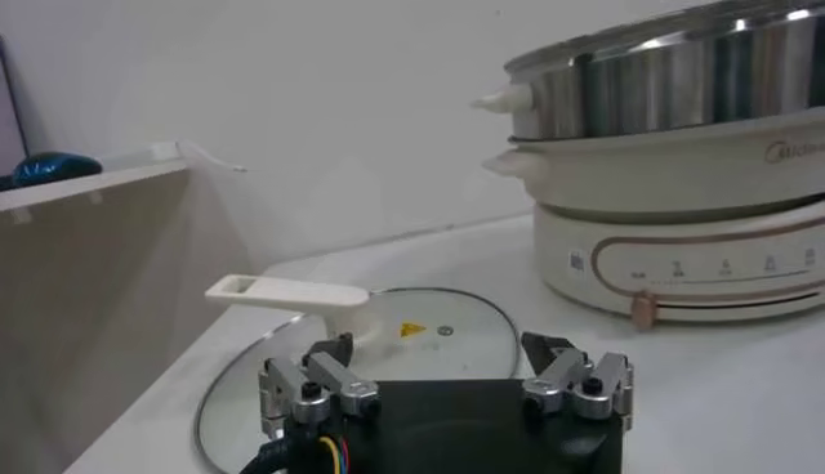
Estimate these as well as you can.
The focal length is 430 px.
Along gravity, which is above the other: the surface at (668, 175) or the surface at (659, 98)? surface at (659, 98)
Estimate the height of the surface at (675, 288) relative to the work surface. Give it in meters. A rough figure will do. 0.05
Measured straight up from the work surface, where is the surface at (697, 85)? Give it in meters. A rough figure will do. 0.19
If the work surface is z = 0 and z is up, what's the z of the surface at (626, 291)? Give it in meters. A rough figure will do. 0.04
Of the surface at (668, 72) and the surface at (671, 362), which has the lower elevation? surface at (671, 362)
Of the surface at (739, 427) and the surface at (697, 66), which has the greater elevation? surface at (697, 66)
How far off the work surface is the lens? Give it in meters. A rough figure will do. 0.21
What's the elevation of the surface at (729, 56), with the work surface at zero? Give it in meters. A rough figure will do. 0.20
